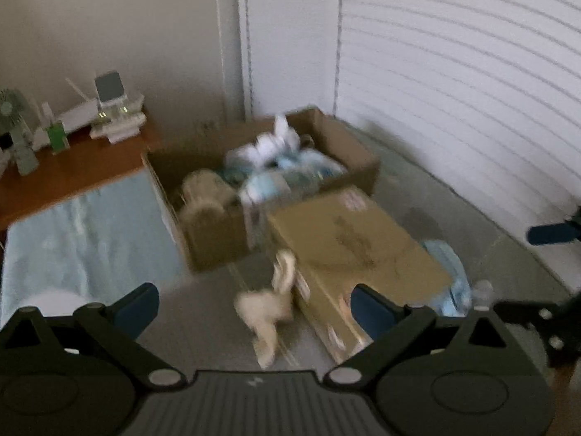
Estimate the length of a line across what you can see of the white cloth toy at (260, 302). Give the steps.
Physical size ≈ 4.5 cm
Edge pixels: (239, 293), (292, 317)
Apparent size = sqrt((292 - 239)^2 + (317 - 293)^2) = 58 px
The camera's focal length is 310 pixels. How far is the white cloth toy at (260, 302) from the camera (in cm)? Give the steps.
Depth = focal length * physical size / apparent size = 310 * 4.5 / 58 = 24.1 cm
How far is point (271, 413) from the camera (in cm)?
4.9
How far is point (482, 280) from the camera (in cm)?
24.4
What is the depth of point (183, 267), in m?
0.289
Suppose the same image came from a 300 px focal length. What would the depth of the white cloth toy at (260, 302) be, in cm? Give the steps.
Depth = focal length * physical size / apparent size = 300 * 4.5 / 58 = 23.3 cm
